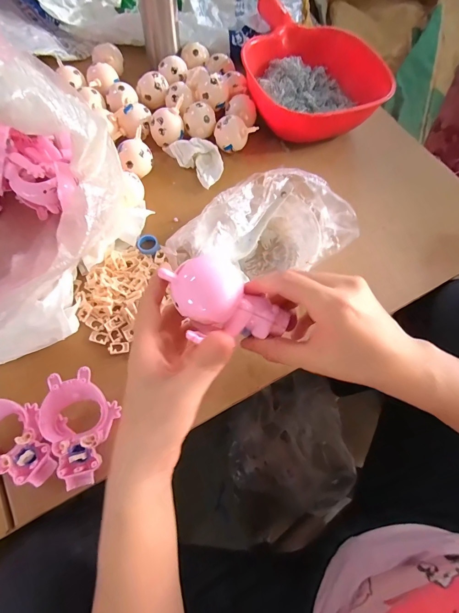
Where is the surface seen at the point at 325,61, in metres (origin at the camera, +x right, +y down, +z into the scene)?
(0.158, -0.404, 0.522)

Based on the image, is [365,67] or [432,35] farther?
[432,35]

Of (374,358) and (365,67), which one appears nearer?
(374,358)

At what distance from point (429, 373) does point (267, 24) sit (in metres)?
0.623

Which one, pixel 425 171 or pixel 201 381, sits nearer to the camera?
pixel 201 381

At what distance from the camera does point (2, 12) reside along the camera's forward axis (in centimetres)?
51.4

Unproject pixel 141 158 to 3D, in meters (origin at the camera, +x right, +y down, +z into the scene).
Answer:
(-0.119, -0.200, 0.430)

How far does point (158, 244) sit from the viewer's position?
412 mm

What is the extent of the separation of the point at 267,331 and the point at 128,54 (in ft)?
2.051

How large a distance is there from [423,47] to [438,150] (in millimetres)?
219

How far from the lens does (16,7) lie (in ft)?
1.764

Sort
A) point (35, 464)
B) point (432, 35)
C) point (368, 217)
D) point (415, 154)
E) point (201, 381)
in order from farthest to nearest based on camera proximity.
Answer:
point (432, 35)
point (415, 154)
point (368, 217)
point (35, 464)
point (201, 381)

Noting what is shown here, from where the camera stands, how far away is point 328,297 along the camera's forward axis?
0.210 metres

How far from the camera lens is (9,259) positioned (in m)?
0.389

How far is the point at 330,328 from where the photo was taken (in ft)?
0.711

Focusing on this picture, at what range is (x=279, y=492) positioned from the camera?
2.169 feet

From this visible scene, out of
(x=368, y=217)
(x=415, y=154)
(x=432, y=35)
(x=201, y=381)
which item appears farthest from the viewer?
(x=432, y=35)

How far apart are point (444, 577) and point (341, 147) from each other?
527 mm

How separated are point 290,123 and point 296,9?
0.264 metres

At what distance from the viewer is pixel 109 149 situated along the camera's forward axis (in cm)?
34.2

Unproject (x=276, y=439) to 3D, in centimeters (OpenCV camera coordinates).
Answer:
(10.0, 28.0, 66.8)

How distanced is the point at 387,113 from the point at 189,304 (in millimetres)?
555

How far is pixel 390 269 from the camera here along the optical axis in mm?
430
